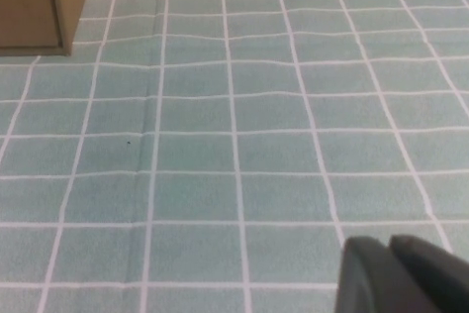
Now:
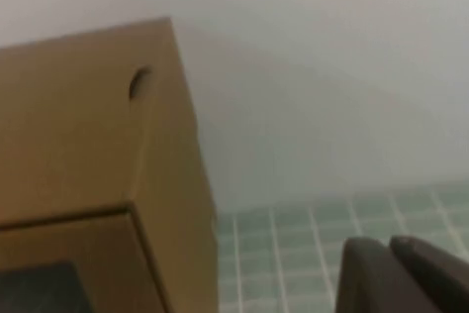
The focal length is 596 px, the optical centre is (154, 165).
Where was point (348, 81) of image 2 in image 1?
out of view
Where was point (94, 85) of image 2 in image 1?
out of view
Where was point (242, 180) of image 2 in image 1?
out of view
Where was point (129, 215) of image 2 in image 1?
out of view
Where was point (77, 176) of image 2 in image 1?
out of view
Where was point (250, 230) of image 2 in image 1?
out of view
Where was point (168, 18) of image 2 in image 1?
out of view
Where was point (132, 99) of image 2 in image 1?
out of view
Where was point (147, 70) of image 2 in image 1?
out of view
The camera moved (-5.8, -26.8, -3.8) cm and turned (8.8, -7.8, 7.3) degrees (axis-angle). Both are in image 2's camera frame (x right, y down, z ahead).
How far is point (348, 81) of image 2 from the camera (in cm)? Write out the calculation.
Same point in image 1: out of view, so can't triangulate
Estimated depth ≈ 67.0 cm
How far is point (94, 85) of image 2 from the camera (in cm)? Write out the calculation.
Same point in image 1: out of view, so can't triangulate
Estimated depth ≈ 52.8 cm
